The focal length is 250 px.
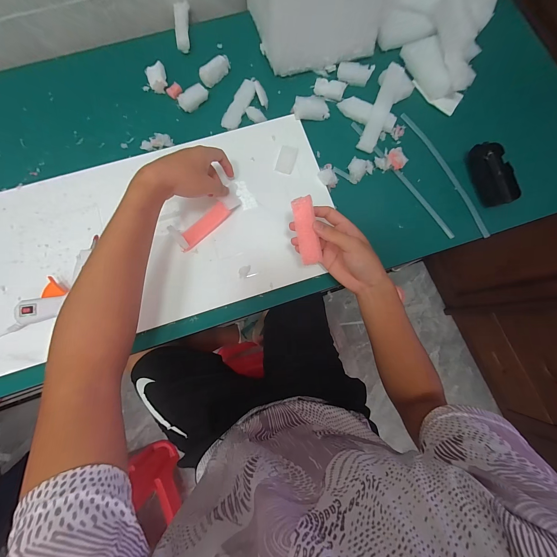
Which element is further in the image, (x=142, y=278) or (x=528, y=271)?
(x=528, y=271)

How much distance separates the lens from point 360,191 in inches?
17.62

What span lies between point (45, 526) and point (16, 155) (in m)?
0.572

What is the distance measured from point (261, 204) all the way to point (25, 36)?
56.9 cm

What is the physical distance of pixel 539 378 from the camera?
0.825m

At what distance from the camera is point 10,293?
1.284ft

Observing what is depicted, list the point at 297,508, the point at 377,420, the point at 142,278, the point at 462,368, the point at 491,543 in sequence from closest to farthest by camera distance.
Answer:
the point at 491,543 → the point at 297,508 → the point at 142,278 → the point at 377,420 → the point at 462,368

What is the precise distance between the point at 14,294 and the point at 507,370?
141.8 cm

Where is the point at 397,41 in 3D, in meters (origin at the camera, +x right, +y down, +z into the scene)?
(0.228, -0.454, 0.483)

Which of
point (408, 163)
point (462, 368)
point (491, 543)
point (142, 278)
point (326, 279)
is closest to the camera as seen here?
point (491, 543)

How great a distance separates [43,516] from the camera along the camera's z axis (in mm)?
176

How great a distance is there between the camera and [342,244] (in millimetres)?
328

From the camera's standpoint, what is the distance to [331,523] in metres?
0.206

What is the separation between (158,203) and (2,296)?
31.6 centimetres

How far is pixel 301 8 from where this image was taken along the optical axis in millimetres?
416

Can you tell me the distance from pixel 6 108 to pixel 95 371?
57.1cm

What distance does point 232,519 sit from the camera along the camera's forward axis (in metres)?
0.248

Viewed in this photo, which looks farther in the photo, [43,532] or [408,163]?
[408,163]

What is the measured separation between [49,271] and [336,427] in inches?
20.32

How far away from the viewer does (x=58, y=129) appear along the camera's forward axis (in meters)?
0.463

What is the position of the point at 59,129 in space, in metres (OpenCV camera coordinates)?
(-0.401, -0.274, 0.463)

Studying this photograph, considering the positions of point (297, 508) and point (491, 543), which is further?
point (297, 508)

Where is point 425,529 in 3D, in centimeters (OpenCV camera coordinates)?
(10.6, 18.1, 18.2)
